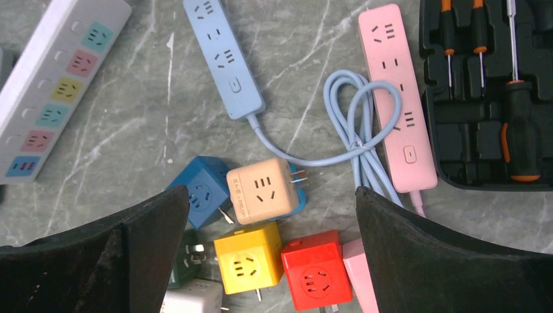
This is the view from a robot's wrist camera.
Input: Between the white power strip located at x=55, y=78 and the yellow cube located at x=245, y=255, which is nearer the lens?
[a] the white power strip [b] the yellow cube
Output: [b]
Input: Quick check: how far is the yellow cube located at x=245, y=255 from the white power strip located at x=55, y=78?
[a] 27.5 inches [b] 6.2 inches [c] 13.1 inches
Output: [c]
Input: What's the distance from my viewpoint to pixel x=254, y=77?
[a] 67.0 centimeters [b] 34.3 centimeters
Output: [b]
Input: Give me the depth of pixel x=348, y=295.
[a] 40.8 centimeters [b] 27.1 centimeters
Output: [b]
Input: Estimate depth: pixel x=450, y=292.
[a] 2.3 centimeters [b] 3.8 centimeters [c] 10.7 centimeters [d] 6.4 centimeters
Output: [d]
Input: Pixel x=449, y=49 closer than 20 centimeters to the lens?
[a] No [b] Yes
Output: [a]
